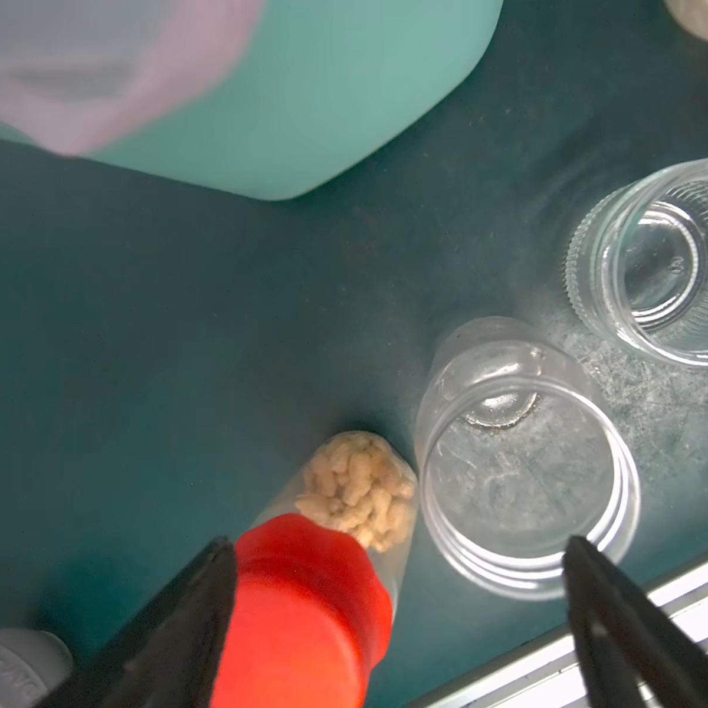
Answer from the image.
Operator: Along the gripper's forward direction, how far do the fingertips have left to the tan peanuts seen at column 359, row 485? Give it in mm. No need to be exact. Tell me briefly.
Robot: 85 mm ahead.
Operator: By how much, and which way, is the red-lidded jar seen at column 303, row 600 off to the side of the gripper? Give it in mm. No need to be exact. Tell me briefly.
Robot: Looks like 30 mm left.
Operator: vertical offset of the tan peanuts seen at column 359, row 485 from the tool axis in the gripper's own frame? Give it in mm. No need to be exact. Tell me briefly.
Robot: Move the gripper 63 mm down.
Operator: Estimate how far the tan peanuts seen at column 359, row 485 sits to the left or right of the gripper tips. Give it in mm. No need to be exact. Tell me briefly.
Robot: Probably 20 mm left.
